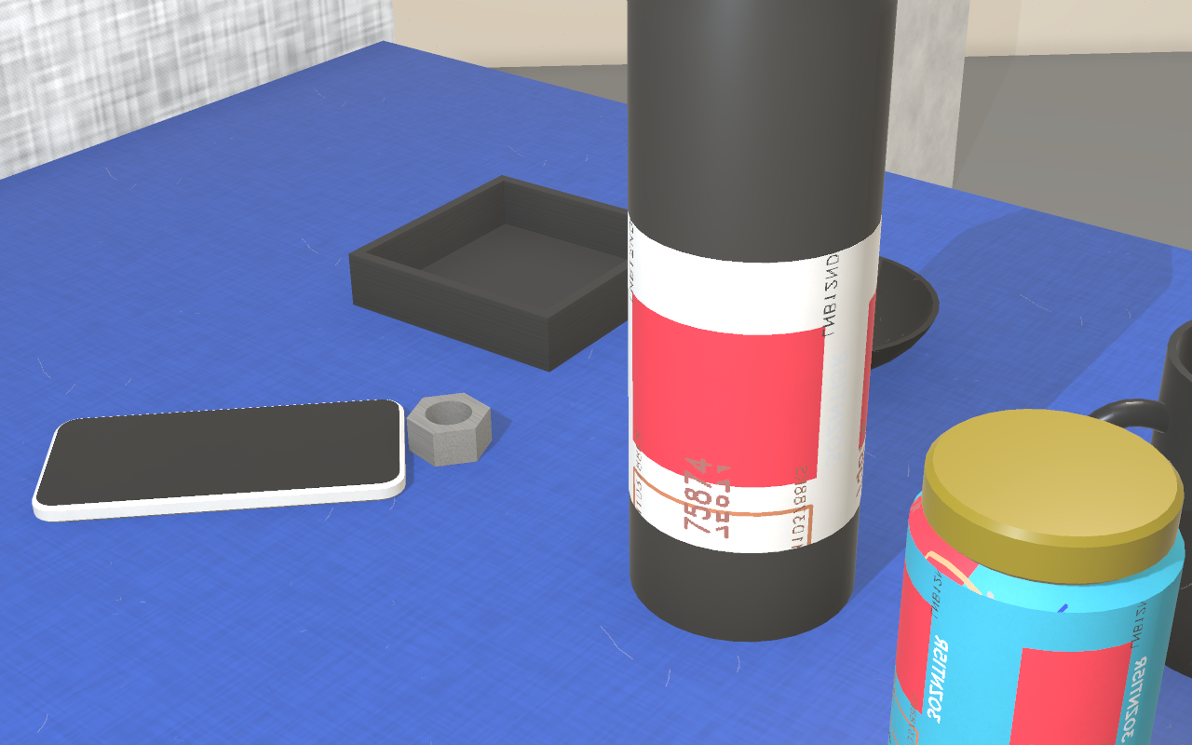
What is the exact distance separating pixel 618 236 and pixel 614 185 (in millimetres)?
106

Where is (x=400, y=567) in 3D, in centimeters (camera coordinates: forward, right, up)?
(67.5, -7.7, -7.7)

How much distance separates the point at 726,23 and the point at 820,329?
0.112 metres

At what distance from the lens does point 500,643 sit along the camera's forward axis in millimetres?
632

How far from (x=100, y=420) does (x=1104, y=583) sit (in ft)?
1.579

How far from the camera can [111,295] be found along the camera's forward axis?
89.1 centimetres

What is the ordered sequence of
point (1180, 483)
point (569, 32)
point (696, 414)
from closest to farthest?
1. point (1180, 483)
2. point (696, 414)
3. point (569, 32)

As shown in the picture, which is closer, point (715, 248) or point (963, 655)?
point (963, 655)

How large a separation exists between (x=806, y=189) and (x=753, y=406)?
0.264 feet

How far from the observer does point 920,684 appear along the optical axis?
1.544 ft

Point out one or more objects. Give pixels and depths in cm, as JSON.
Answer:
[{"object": "nut", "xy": [449, 429], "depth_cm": 73.4}, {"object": "phone", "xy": [223, 460], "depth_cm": 73.2}]

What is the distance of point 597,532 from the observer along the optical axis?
69.5cm

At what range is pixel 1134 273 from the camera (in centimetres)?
89.8

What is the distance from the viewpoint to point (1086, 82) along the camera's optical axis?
3409 millimetres

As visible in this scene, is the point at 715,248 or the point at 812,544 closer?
the point at 715,248

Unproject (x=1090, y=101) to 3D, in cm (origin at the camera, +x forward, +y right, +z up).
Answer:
(331.6, 96.0, 52.8)

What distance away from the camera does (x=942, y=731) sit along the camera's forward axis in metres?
0.468

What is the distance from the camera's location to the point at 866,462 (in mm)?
739
